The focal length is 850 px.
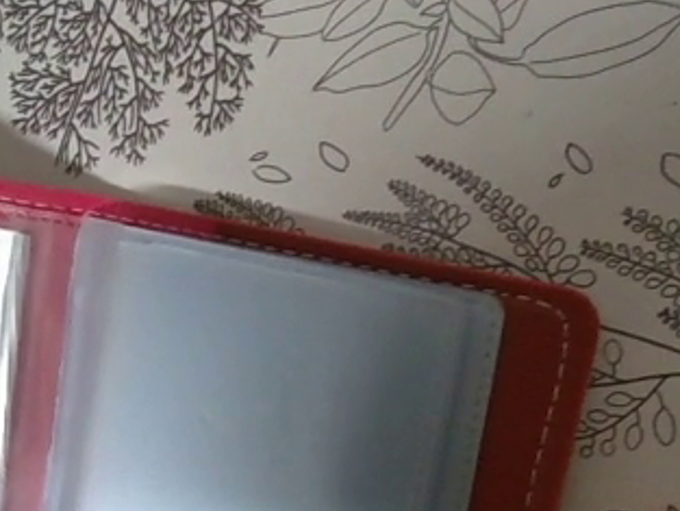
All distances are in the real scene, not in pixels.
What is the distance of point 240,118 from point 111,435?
2.14 inches

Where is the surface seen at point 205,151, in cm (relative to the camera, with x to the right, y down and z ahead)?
(-2.2, -1.6, 13.5)

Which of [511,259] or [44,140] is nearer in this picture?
[511,259]

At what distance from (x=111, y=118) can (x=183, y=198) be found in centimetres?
1.9

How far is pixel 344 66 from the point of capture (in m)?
0.128

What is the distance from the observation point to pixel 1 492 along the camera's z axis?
138 mm

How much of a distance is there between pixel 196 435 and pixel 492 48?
0.071 meters

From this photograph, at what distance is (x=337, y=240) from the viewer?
12.8 cm

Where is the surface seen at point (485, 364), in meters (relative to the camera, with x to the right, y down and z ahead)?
(0.019, 0.015, 0.115)

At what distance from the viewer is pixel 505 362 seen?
114mm

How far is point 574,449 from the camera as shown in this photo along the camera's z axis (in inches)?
4.60

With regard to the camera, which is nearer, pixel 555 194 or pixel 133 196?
pixel 555 194

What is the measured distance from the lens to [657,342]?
0.373ft

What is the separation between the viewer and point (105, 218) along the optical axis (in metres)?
0.136

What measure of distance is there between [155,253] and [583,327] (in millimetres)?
63

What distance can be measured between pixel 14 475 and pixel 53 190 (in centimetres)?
4.9

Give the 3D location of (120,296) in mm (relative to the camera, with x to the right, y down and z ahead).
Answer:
(-35, 7, 132)

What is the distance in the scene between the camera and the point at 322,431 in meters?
0.122

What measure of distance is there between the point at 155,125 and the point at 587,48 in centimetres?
6.7

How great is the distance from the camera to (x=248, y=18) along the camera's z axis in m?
0.133

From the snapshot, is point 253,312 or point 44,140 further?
point 44,140
